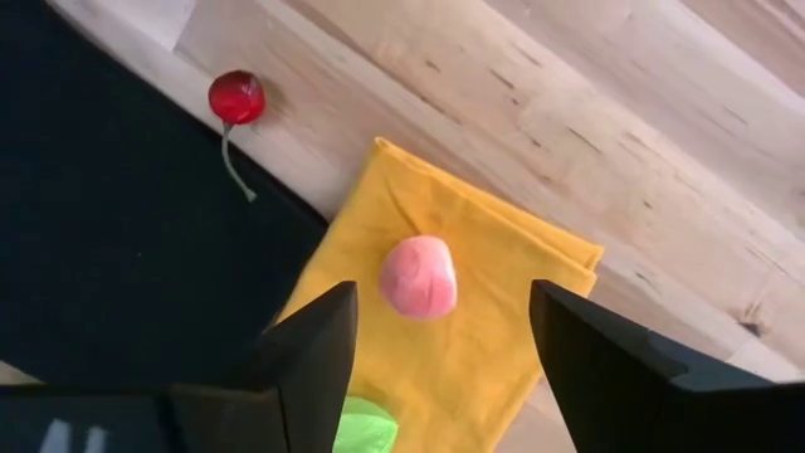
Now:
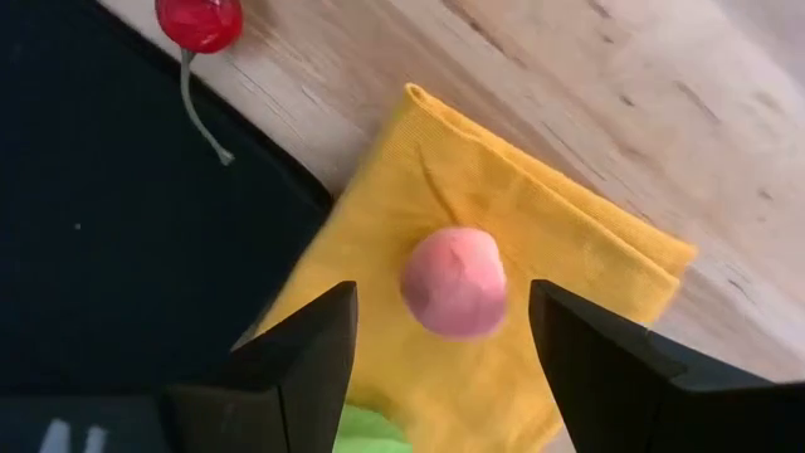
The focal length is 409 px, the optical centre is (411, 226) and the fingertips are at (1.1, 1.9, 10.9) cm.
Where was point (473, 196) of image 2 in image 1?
[429, 214]
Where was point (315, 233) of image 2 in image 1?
[315, 247]
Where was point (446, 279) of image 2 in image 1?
[412, 276]
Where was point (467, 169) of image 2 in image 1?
[423, 195]
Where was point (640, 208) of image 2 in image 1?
[556, 219]
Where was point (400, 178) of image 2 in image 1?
[375, 203]
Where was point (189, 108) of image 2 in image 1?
[226, 162]
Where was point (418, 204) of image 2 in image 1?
[389, 221]
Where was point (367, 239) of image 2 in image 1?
[353, 250]
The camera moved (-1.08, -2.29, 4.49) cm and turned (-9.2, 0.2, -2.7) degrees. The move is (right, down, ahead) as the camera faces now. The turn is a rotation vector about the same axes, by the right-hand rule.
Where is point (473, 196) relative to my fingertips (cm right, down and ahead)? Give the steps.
In image 1: (429, 214)
Lens distortion: small
Without the rotation = (429, 214) rotated by (9.2, -0.2, 2.7) degrees = (430, 148)
Parallax in y = 148 - 196 = -48 px
Pixels from centre = 148 - 226 = -78 px
Depth = (focal length * move down - pixels from centre * move ahead) / parallax = (409 * (-2.29) - (-78) * 4.49) / (-48) = (-936.61 - (-350.22)) / (-48) = -586.39 / (-48) = 12.2 cm
Right of the camera = (x - centre x) * depth / focal length = (473 - 411) * 12.2 / 409 = 1.8 cm
Down from the camera = (y - centre y) * depth / focal length = (196 - 226) * 12.2 / 409 = -0.9 cm
From the fingertips = (right, down, depth) - fingertips = (1.8, -0.9, 12.2) - (1.1, 1.9, 10.9) = (0.7, -2.8, 1.3) cm
Between the fingers? no
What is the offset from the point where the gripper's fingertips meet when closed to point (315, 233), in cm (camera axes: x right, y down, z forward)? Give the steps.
In image 1: (315, 247)
Lens distortion: small
Without the rotation = (315, 247) rotated by (9.2, -0.2, 2.7) degrees = (314, 177)
Parallax in y = 177 - 233 = -56 px
Pixels from centre = 177 - 226 = -49 px
Depth = (focal length * move down - pixels from centre * move ahead) / parallax = (409 * (-2.29) - (-49) * 4.49) / (-56) = (-936.61 - (-220.01)) / (-56) = -716.6 / (-56) = 12.8 cm
Right of the camera = (x - centre x) * depth / focal length = (315 - 411) * 12.8 / 409 = -3.0 cm
Down from the camera = (y - centre y) * depth / focal length = (233 - 226) * 12.8 / 409 = 0.2 cm
From the fingertips = (right, down, depth) - fingertips = (-3.0, 0.2, 12.8) - (1.1, 1.9, 10.9) = (-4.1, -1.7, 1.9) cm
Between the fingers? no
